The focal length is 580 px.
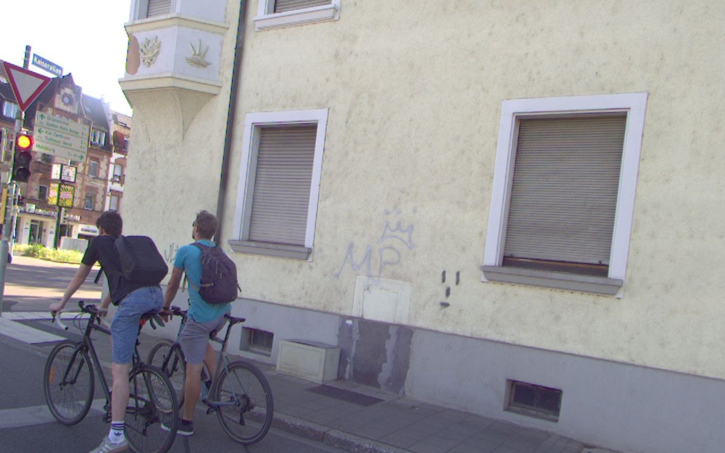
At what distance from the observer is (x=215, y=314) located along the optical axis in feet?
16.3

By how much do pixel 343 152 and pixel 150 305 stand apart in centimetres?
435

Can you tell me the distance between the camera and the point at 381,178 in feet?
25.3

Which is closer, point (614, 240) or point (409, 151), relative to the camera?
point (614, 240)

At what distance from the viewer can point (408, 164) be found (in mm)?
7555

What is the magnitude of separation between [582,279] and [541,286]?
1.47 feet

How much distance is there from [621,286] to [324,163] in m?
4.14

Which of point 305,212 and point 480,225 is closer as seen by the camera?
point 480,225

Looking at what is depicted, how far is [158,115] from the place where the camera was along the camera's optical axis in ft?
32.4

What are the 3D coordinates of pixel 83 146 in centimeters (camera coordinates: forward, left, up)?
(1108, 536, 148)

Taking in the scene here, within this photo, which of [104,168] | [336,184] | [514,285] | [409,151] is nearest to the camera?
[514,285]

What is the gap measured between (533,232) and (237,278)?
3.60m

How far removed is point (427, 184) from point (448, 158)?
1.32ft

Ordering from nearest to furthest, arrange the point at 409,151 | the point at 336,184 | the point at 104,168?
the point at 409,151 < the point at 336,184 < the point at 104,168

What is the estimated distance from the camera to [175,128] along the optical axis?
383 inches

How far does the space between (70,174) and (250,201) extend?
29.0 metres

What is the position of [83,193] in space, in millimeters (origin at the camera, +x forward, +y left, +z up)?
(63714, 30952, 3503)

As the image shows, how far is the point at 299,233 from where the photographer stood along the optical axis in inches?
334

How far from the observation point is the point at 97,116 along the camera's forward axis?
6812cm

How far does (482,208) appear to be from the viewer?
699 cm

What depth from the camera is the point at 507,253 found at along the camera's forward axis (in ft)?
22.7

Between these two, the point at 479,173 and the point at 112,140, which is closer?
the point at 479,173

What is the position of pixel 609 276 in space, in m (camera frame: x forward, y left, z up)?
(6.21, -2.64, -0.53)
